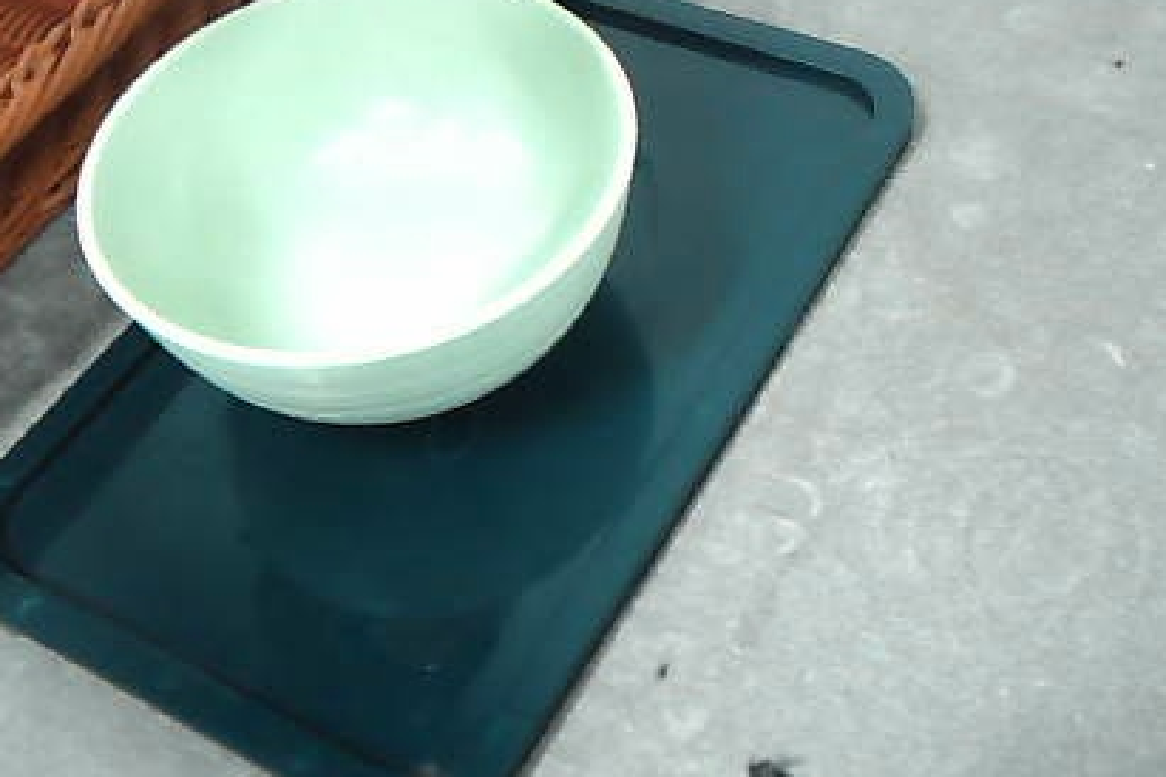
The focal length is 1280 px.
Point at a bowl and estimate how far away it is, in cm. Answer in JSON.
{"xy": [356, 194], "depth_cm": 35.8}
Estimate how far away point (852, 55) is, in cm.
38.5
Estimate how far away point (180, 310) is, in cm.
31.7
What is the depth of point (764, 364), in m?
0.330
